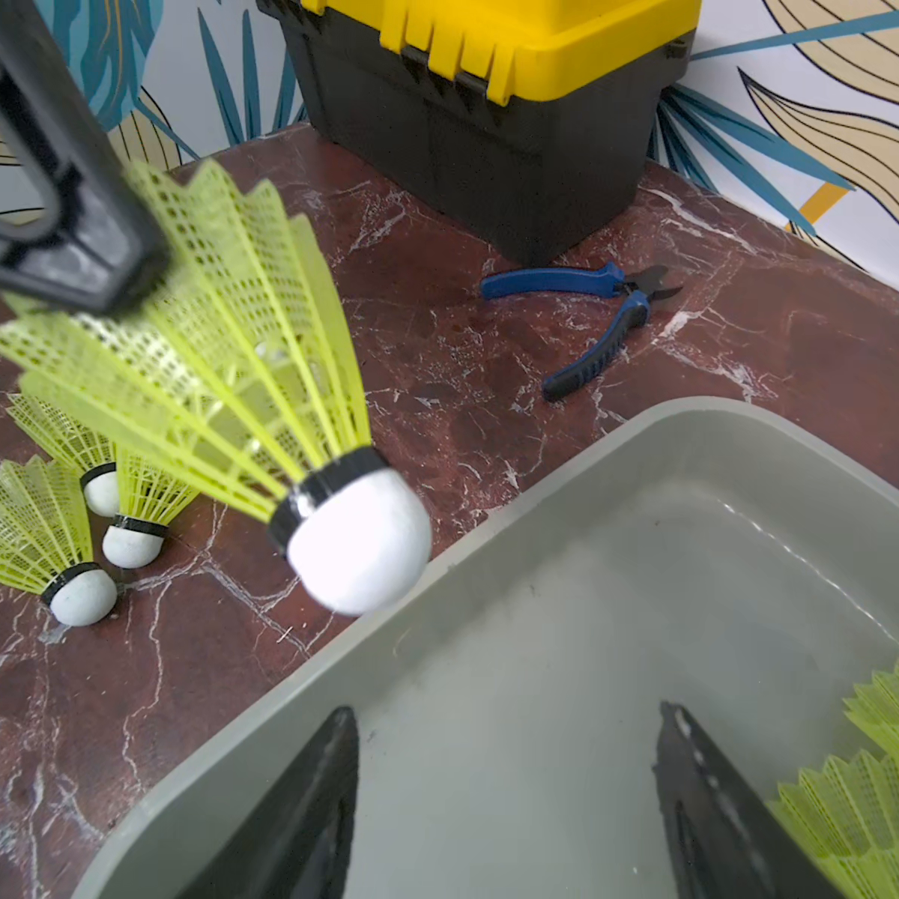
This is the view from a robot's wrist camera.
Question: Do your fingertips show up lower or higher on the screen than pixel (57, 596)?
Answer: lower

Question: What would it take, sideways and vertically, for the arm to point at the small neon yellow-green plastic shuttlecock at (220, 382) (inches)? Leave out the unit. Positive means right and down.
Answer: (-2.0, -2.2)

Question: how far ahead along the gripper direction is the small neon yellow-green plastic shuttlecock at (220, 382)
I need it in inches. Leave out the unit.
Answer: 0.9

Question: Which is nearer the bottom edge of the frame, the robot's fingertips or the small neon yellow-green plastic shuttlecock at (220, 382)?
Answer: the robot's fingertips

